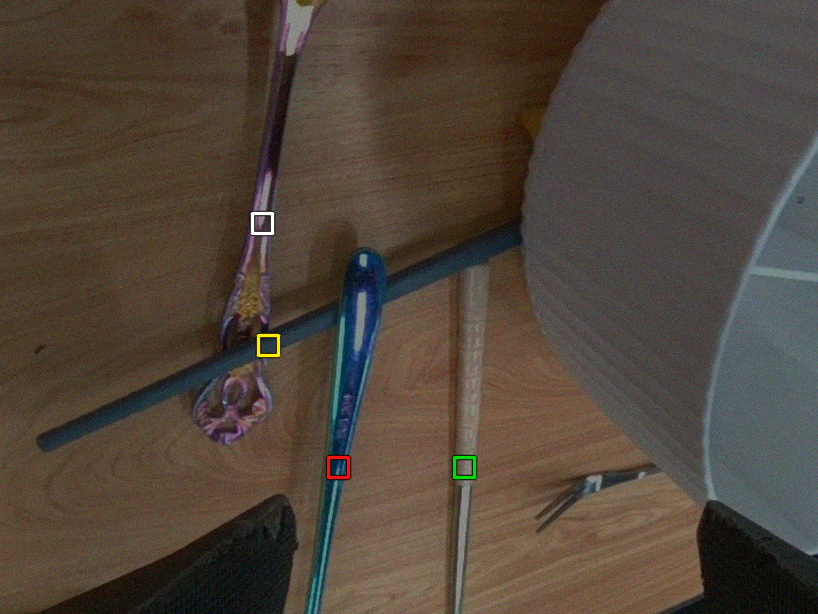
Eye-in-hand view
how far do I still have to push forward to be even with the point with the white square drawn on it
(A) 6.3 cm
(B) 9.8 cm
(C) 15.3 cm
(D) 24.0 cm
A
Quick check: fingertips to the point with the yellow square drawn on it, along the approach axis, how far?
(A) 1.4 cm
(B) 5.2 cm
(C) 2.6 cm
B
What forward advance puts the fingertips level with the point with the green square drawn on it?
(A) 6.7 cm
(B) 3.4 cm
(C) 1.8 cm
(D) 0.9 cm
A
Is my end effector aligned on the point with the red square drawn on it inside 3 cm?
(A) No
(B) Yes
A
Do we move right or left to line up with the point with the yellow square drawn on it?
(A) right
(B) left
B
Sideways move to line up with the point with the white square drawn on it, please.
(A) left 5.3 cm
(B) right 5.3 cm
A
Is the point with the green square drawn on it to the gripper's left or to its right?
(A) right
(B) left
B
